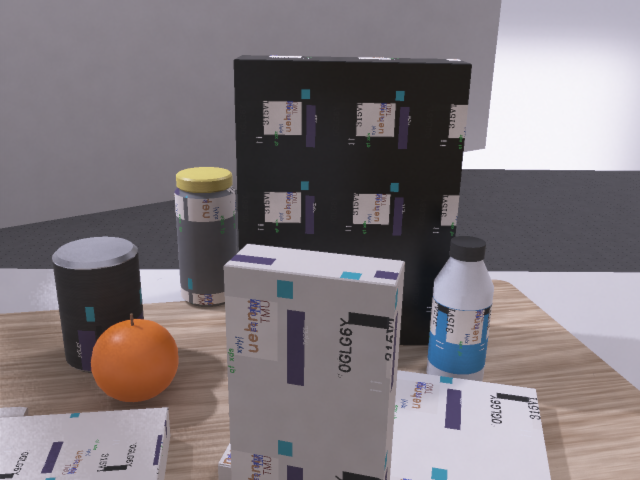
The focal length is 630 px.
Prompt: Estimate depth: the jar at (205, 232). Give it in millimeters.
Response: 672

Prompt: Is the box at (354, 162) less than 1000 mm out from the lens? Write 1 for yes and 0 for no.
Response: 1

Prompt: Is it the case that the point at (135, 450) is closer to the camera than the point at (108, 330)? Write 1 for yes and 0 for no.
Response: 1

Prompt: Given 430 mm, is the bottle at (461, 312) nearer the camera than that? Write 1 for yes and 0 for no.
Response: 0

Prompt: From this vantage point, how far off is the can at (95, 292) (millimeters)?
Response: 545

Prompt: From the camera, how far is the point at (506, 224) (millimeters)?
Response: 3742

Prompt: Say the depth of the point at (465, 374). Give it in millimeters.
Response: 557

